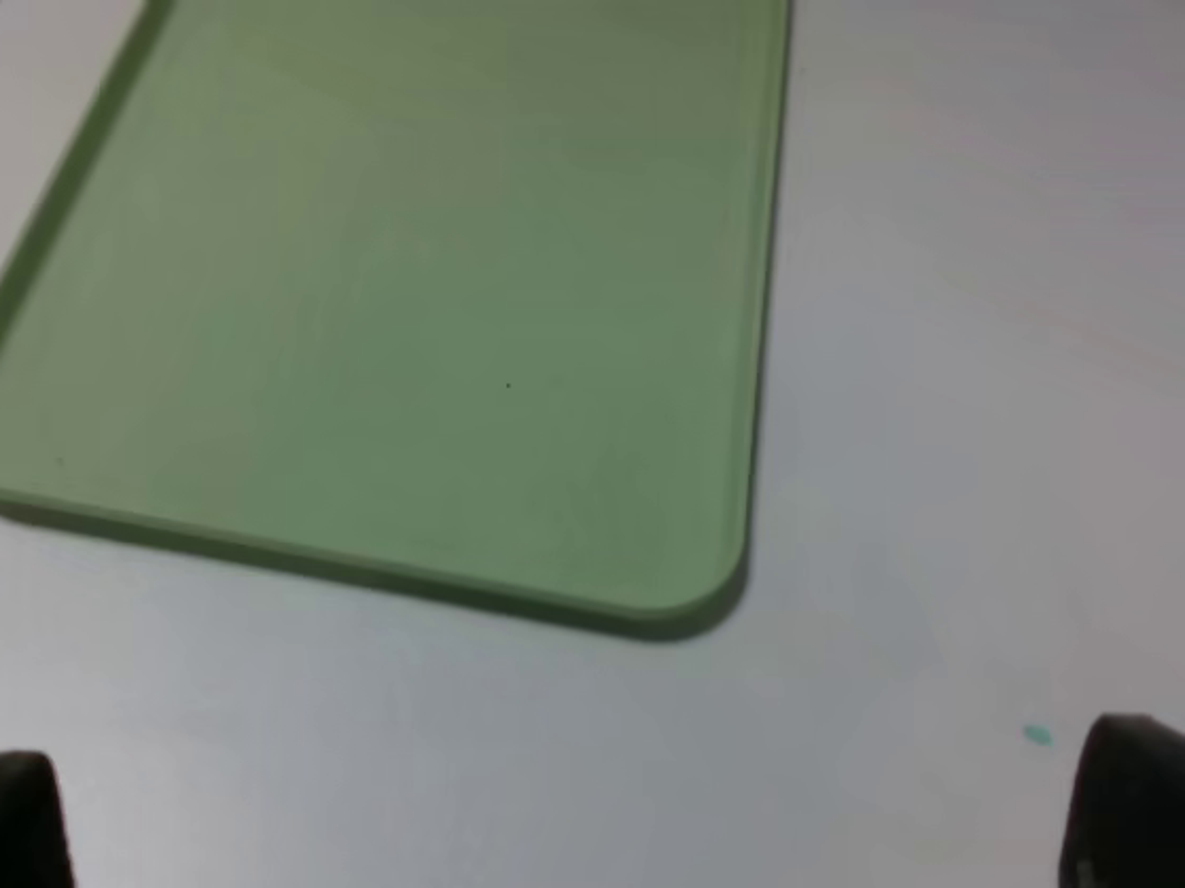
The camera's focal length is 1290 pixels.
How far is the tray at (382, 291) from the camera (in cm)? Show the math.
Real size ~ 26.2 cm
Edge pixels: (15, 251), (761, 315)
Size in the image = sqrt((761 - 15)**2 + (315 - 251)**2) = 749 px
Distance = focal length * real size / size in the image = 1290 * 26.2 / 749 = 45.1 cm
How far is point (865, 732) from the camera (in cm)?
37.9
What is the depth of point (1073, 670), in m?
0.40
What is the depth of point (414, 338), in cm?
44.9
